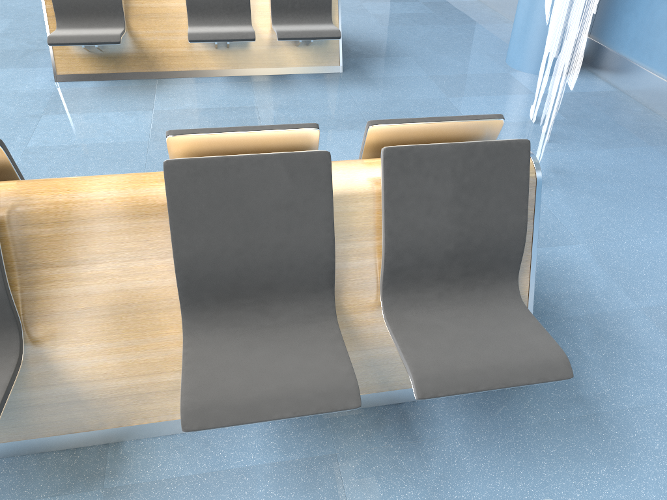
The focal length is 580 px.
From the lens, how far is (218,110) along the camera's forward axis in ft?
13.6

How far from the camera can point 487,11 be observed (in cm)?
669

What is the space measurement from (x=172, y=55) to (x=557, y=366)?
394cm

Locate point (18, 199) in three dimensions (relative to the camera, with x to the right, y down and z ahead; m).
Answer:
(-0.92, -0.15, 1.68)

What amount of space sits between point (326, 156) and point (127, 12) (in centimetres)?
348

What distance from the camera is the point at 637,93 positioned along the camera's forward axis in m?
4.57

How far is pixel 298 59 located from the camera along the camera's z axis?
478 cm

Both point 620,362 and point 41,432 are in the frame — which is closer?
point 41,432

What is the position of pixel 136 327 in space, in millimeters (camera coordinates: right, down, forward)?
(-625, 247, 1833)

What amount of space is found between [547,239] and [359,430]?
5.12ft

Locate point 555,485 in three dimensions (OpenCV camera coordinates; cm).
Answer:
(71, 76, 186)

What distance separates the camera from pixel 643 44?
14.8ft

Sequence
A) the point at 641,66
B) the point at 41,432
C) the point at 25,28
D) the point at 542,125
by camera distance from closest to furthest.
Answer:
the point at 41,432, the point at 542,125, the point at 641,66, the point at 25,28

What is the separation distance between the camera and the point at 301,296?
6.14 ft

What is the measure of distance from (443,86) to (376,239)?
3.16m

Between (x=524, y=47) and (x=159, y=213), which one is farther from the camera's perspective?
(x=524, y=47)

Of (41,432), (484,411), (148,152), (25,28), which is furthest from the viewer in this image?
(25,28)

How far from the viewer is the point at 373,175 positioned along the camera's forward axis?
73.5 inches

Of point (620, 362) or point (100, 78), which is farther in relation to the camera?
point (100, 78)

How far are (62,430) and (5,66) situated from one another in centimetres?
396

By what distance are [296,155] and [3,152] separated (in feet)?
2.89

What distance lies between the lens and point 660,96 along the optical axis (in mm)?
4343

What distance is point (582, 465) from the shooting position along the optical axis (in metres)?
1.92
